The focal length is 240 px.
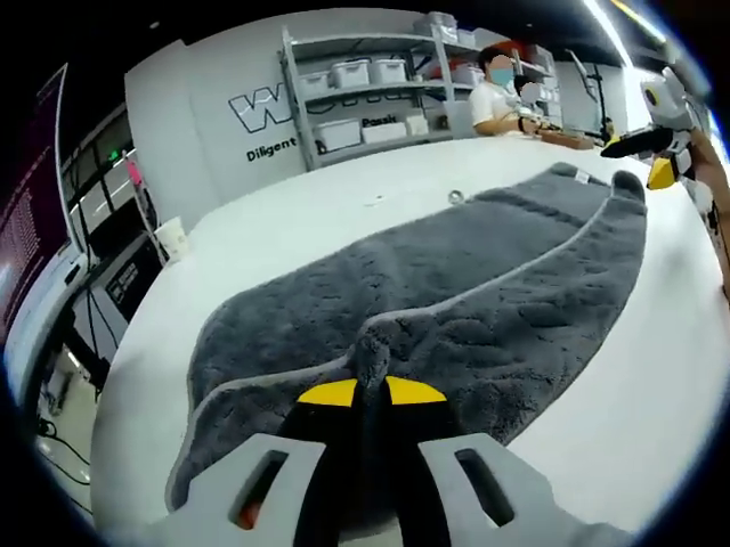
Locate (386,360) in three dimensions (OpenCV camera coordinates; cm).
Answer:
(0.9, 4.7, 12.5)

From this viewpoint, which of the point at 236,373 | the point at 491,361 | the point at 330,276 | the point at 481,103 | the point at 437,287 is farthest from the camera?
the point at 481,103

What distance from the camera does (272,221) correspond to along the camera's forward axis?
1.369 feet

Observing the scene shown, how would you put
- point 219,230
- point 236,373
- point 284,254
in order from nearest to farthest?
point 236,373, point 284,254, point 219,230

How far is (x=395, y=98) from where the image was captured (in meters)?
2.26

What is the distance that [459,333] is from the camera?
0.13m

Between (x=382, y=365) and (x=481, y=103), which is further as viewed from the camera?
(x=481, y=103)

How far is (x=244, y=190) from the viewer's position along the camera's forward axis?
2.11m

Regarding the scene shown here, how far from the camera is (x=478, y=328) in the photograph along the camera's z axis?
0.428 feet

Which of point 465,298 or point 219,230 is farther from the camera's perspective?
point 219,230

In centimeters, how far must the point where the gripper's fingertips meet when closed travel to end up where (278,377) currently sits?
5.3

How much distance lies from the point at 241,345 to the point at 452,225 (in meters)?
0.23

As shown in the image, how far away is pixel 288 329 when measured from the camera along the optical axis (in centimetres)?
16.4

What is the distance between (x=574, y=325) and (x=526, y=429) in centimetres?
7.8

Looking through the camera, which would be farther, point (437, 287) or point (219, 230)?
point (219, 230)

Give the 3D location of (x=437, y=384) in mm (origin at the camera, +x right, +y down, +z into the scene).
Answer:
(35, 57, 112)

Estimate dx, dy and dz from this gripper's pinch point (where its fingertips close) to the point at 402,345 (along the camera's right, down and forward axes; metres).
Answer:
(0.021, -0.009, 0.009)

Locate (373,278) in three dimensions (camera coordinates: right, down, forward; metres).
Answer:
(0.003, 0.004, 0.195)

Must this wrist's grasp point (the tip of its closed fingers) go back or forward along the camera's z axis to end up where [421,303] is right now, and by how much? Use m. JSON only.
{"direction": "forward", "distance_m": 0.037}

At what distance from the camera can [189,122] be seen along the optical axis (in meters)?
1.48

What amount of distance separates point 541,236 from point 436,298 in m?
0.14

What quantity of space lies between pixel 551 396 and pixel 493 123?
4.740ft

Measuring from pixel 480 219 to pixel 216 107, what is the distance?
2610mm

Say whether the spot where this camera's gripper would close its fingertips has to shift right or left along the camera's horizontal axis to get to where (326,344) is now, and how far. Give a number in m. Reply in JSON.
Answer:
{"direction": "left", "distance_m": 0.025}

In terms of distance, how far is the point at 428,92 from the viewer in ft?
7.53

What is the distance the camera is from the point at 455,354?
0.12 metres

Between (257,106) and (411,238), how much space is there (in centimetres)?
251.6
